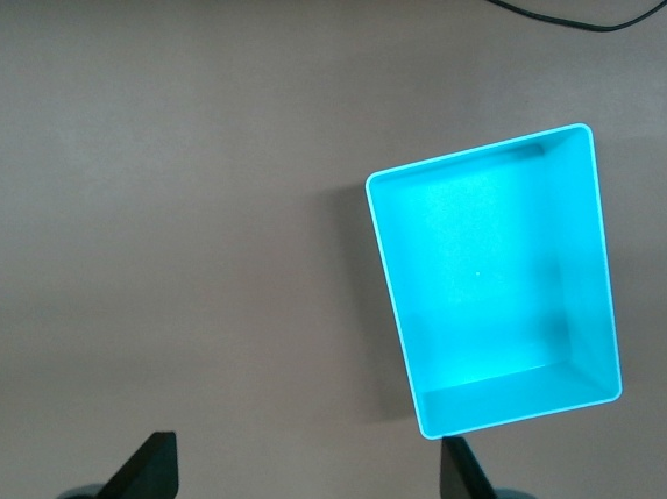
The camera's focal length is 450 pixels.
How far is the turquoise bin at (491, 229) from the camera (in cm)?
52.6
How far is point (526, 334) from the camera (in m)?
0.61
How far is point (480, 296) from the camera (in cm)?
59.8
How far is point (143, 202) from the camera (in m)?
0.58
